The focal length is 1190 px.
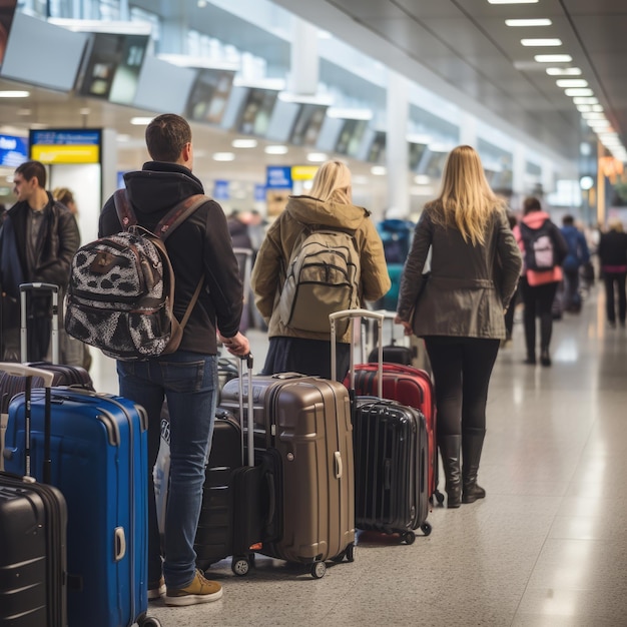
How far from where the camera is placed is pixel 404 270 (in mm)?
5828

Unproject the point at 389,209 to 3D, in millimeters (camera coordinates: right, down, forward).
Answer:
(1402, -1923, 22094)

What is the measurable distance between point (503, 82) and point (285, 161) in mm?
13892

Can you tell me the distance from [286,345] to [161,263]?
1.51 m

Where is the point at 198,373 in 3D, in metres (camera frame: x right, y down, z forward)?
(-0.38, 0.20, 3.99)

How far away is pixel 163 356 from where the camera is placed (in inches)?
156

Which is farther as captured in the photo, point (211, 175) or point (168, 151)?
point (211, 175)

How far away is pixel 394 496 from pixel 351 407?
1.58ft

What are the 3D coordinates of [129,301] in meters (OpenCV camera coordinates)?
(-0.58, -0.04, 3.73)

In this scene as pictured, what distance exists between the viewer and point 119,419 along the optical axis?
355 centimetres

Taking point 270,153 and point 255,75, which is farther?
point 270,153

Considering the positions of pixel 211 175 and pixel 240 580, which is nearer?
pixel 240 580

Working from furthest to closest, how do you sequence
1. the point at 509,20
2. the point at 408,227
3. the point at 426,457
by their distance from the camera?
1. the point at 408,227
2. the point at 509,20
3. the point at 426,457

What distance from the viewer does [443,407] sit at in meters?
5.82

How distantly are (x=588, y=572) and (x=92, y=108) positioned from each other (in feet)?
40.3

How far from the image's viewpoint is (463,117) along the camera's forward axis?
36031 millimetres

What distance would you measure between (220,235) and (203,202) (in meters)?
0.12

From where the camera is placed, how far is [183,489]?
405cm

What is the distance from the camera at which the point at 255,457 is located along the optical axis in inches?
179

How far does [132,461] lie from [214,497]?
87 cm

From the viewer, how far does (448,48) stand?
43.2ft

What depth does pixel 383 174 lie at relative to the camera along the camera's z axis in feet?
122

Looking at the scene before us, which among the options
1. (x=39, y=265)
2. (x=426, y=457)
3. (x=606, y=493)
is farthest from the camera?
(x=39, y=265)
